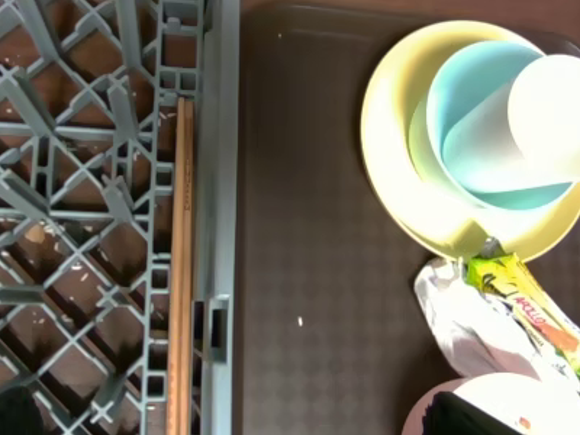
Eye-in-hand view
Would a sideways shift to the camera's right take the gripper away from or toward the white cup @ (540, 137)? toward
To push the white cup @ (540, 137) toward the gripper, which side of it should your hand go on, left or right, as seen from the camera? right
